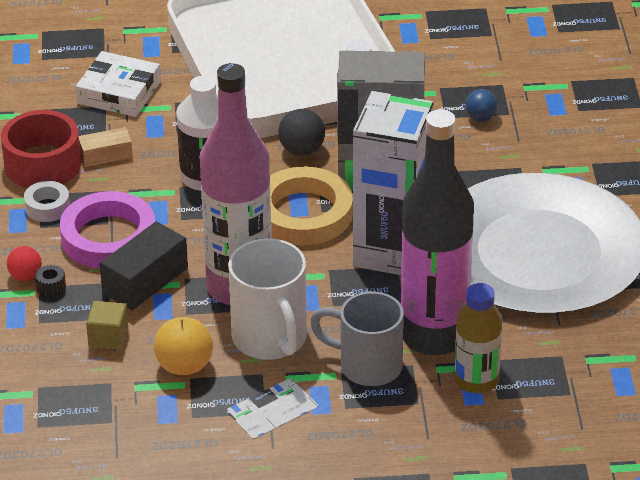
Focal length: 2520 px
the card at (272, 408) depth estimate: 8.9 feet
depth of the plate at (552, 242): 9.5 feet
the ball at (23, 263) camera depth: 9.3 feet
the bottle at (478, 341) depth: 8.8 feet
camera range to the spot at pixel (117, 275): 9.2 feet
